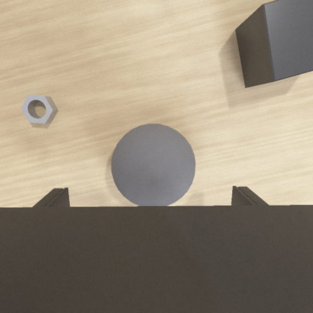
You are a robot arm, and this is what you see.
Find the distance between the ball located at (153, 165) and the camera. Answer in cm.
Approx. 11.6 cm

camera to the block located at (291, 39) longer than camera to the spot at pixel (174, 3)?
No

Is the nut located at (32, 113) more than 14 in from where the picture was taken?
No

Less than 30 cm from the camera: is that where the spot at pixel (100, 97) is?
Yes

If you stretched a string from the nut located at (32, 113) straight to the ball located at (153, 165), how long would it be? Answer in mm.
Approx. 103 mm

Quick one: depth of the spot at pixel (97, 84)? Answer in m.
Approx. 0.158 m

